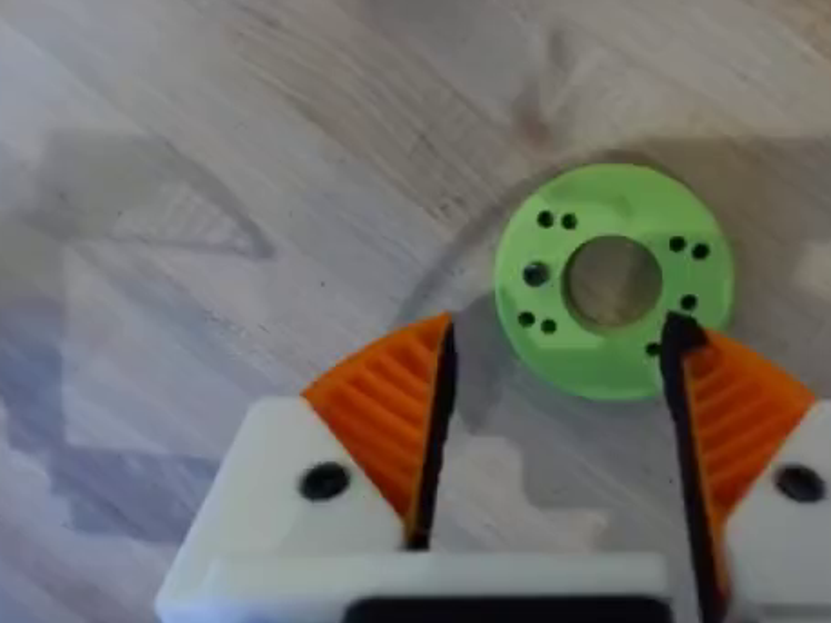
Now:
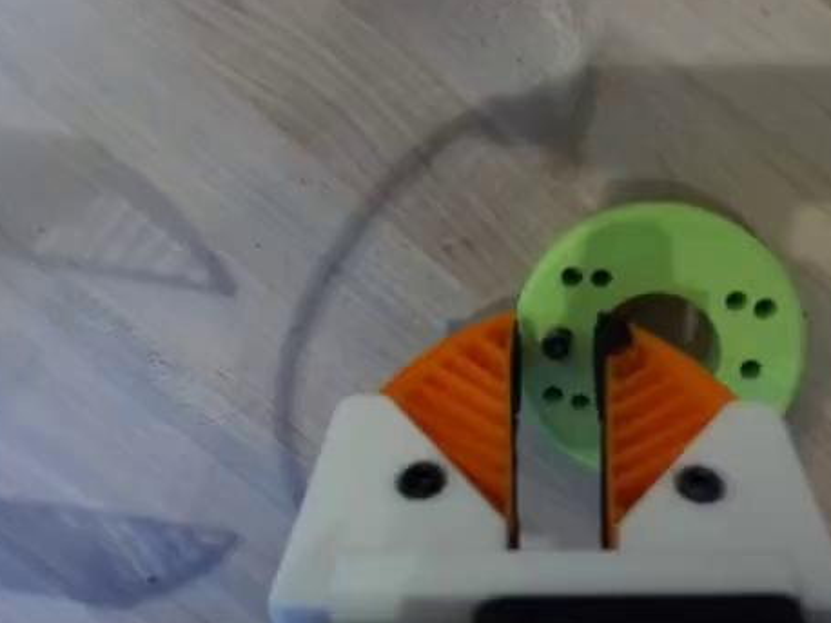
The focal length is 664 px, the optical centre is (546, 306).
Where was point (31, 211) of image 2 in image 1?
[111, 198]
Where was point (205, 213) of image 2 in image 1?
[249, 191]
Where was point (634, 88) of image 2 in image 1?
[586, 68]
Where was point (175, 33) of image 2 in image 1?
[226, 49]
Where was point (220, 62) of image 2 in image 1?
[261, 69]
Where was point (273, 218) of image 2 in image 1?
[303, 192]
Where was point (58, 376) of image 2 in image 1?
[128, 336]
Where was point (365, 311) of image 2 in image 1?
[379, 265]
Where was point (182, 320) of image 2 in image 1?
[230, 282]
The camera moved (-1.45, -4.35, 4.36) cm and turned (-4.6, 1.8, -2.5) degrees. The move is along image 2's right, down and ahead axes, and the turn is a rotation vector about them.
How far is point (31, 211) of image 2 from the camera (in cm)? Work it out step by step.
Match in image 1: (111, 198)
Lens distortion: small
Corrected for the turn = (111, 198) rotated by (4.6, -1.8, 2.5) degrees = (79, 119)
Disparity in y = 119 - 211 = -92 px
Pixels from centre = 119 - 306 = -187 px
Depth = (focal length * move down - pixels from centre * move ahead) / disparity = (664 * (-4.35) - (-187) * 4.36) / (-92) = (-2888.4 - (-815.32)) / (-92) = -2073.08 / (-92) = 22.5 cm
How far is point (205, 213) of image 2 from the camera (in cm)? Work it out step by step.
Match in image 1: (249, 191)
Lens distortion: small
Corrected for the turn = (249, 191) rotated by (4.6, -1.8, 2.5) degrees = (225, 119)
Disparity in y = 119 - 213 = -94 px
Pixels from centre = 119 - 306 = -187 px
Depth = (focal length * move down - pixels from centre * move ahead) / disparity = (664 * (-4.35) - (-187) * 4.36) / (-94) = (-2888.4 - (-815.32)) / (-94) = -2073.08 / (-94) = 22.1 cm
